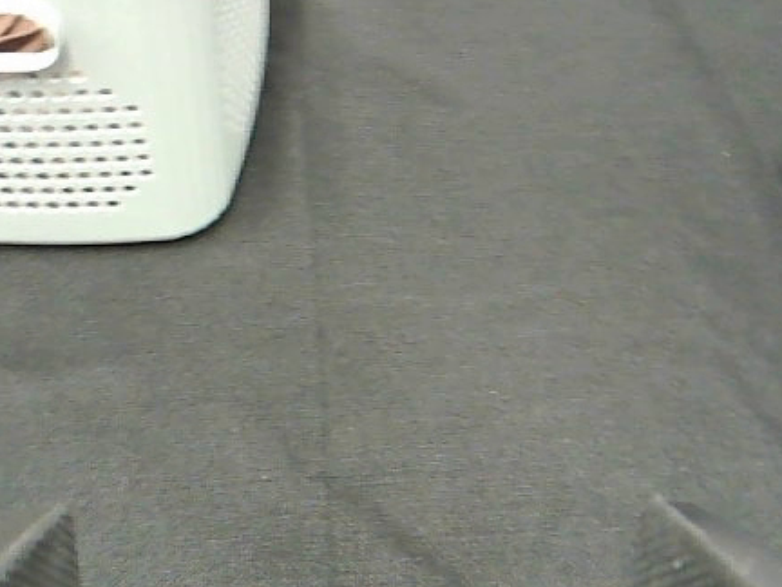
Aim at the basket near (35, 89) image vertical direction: up
